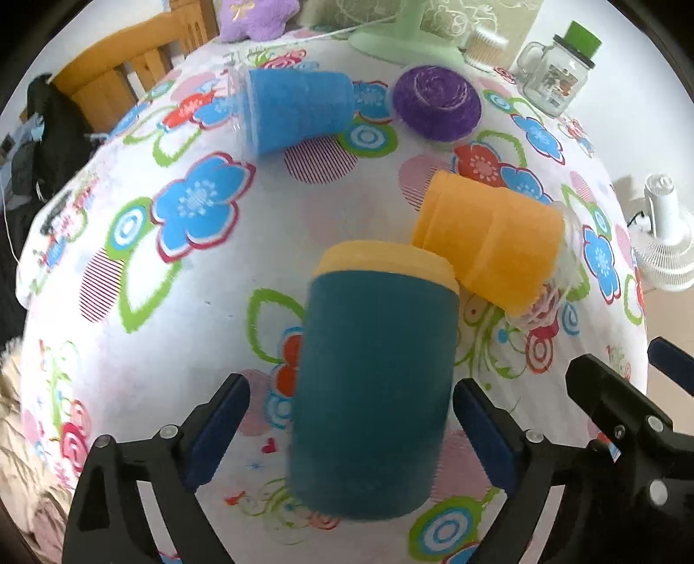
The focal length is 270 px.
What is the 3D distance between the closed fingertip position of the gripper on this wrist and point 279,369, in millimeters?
38

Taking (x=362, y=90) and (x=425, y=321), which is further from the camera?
(x=362, y=90)

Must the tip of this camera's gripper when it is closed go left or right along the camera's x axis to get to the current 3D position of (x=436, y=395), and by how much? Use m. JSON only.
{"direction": "right", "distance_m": 0.033}

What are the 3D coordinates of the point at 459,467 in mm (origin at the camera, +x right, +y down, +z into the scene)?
(67, 101, 130)

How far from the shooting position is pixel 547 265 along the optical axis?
9.6 centimetres

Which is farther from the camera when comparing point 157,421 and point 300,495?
point 157,421

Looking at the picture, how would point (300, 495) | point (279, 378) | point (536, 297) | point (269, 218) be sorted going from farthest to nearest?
point (269, 218) > point (279, 378) > point (536, 297) > point (300, 495)

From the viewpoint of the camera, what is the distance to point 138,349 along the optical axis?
5.20 inches

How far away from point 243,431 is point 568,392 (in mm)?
160

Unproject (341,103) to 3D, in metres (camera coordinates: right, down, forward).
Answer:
(-0.005, -0.135, 0.144)

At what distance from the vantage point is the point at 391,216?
0.167 meters

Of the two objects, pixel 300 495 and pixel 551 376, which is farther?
pixel 551 376

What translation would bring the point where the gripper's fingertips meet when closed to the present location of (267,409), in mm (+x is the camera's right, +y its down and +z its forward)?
(-44, 24, 2)

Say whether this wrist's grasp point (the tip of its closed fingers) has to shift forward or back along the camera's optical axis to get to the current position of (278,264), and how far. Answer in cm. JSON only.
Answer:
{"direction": "forward", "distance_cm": 2.3}

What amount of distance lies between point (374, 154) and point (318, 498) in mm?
214

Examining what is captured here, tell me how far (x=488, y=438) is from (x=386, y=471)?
38mm

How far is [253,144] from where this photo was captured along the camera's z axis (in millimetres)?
138

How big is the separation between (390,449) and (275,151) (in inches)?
8.03

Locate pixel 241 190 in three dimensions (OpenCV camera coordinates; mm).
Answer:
(-76, -78, 165)

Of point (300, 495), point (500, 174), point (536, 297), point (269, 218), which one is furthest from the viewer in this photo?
point (500, 174)

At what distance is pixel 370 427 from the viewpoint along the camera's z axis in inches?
3.22

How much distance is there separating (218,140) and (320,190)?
0.371ft

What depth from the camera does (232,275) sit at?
5.89 inches

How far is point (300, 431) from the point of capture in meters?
0.091

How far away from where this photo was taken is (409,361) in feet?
0.290

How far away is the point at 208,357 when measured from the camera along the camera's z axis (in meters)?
0.136

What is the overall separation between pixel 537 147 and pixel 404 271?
0.289m
